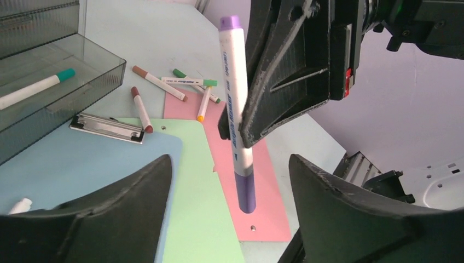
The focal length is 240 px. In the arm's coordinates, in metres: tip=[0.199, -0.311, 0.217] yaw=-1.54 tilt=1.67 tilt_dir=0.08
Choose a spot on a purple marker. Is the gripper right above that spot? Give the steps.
Purple marker: at (231, 31)
Going straight down, the gripper lands at: (230, 160)
Offset right in the picture ≈ -0.031 m
Offset up in the picture ≈ 0.027 m
Picture right, in the arm's axes = (cos(yaw), sin(yaw)) = (cos(-1.54), sin(-1.54)) = (0.031, -1.000)
Picture up, in the arm's axes = (-sin(yaw), cos(yaw)) = (1.000, 0.031)
Move = offset right × picture right + offset up × picture up = -0.031 × (0.031, -1.000) + 0.027 × (1.000, 0.031) = (0.026, 0.032) m
New position = tip + move = (0.199, -0.311) + (0.026, 0.032) = (0.225, -0.279) m
Length of the move = √(0.026² + 0.032²) = 0.041 m
Lined up (within 0.02 m)? 0.041 ≥ 0.02, so no
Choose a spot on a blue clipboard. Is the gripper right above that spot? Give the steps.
Blue clipboard: at (76, 161)
Going straight down, the gripper lands at: (230, 160)
Offset right in the picture ≈ -0.126 m
Offset up in the picture ≈ 0.096 m
Picture right, in the arm's axes = (cos(yaw), sin(yaw)) = (cos(-1.54), sin(-1.54)) = (0.031, -1.000)
Picture up, in the arm's axes = (-sin(yaw), cos(yaw)) = (1.000, 0.031)
Move = offset right × picture right + offset up × picture up = -0.126 × (0.031, -1.000) + 0.096 × (1.000, 0.031) = (0.092, 0.129) m
New position = tip + move = (0.199, -0.311) + (0.092, 0.129) = (0.291, -0.182) m
Length of the move = √(0.092² + 0.129²) = 0.158 m
Lined up (within 0.02 m)? 0.158 ≥ 0.02, so no
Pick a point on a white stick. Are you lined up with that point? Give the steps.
White stick: at (202, 112)
Going straight down, the gripper lands at: (230, 160)
Offset right in the picture ≈ 0.025 m (measured in the arm's xy plane; from this camera angle, the point appears left of the landing spot)
Offset up in the picture ≈ 0.264 m
Picture right, in the arm's axes = (cos(yaw), sin(yaw)) = (cos(-1.54), sin(-1.54)) = (0.031, -1.000)
Picture up, in the arm's axes = (-sin(yaw), cos(yaw)) = (1.000, 0.031)
Move = offset right × picture right + offset up × picture up = 0.025 × (0.031, -1.000) + 0.264 × (1.000, 0.031) = (0.265, -0.017) m
New position = tip + move = (0.199, -0.311) + (0.265, -0.017) = (0.464, -0.328) m
Length of the move = √(0.265² + (-0.017)²) = 0.266 m
Lined up (within 0.02 m)? 0.266 ≥ 0.02, so no
